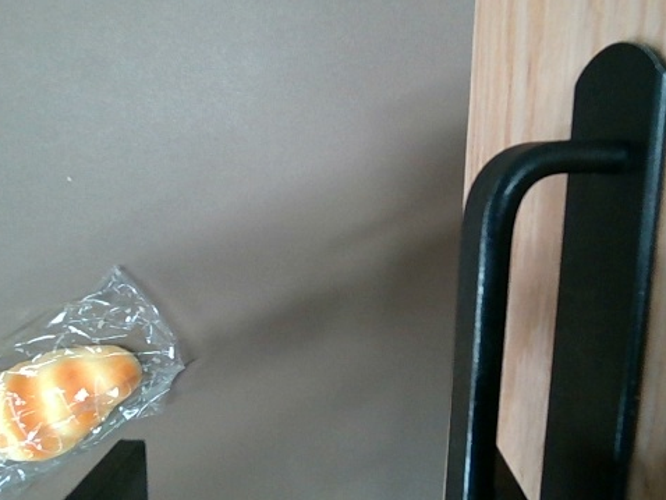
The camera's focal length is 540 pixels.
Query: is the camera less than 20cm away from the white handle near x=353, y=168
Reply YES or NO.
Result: Not visible.
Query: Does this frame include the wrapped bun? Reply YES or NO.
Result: YES.
